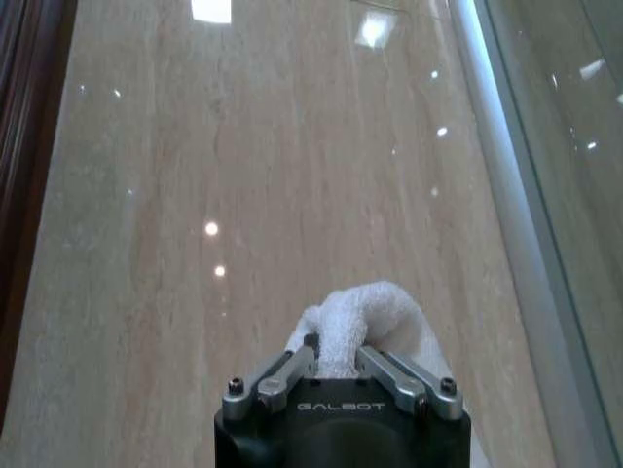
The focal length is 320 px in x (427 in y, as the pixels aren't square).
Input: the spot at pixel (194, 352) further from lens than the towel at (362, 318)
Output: Yes.
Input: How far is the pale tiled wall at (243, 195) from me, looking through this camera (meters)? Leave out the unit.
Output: 0.342
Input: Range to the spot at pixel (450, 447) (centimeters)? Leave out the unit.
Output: 11.5
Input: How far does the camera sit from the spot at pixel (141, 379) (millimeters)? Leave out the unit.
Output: 274
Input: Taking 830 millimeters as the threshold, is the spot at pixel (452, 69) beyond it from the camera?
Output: No.
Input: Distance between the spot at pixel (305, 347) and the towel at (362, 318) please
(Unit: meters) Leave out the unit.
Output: 0.037
